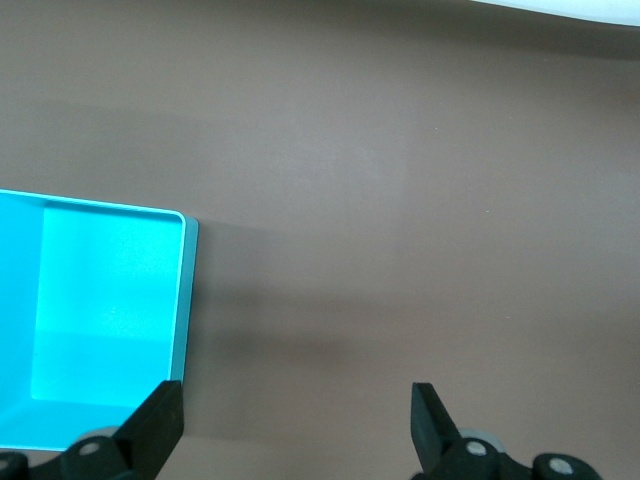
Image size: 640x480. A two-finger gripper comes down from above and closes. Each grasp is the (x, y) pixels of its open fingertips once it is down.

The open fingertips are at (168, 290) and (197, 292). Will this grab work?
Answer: Yes

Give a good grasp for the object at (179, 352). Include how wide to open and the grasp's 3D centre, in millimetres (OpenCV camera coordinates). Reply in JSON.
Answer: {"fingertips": [[172, 301], [193, 301]], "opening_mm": 27, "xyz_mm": [-185, 75, 510]}

